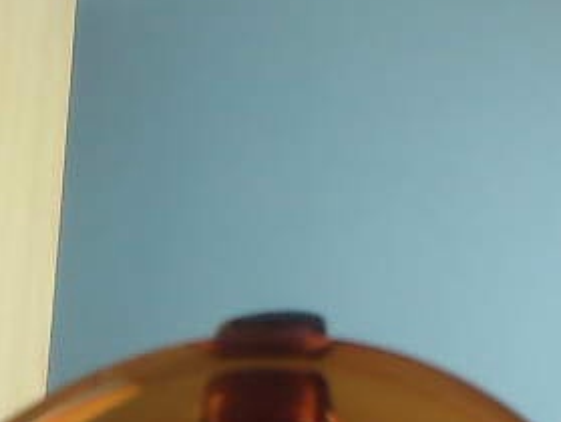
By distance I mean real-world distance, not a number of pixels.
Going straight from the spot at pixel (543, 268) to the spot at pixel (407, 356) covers 32 cm.
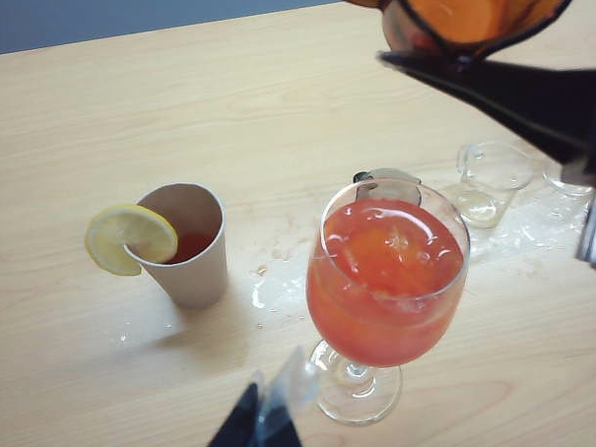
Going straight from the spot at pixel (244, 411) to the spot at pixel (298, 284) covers 32 cm.
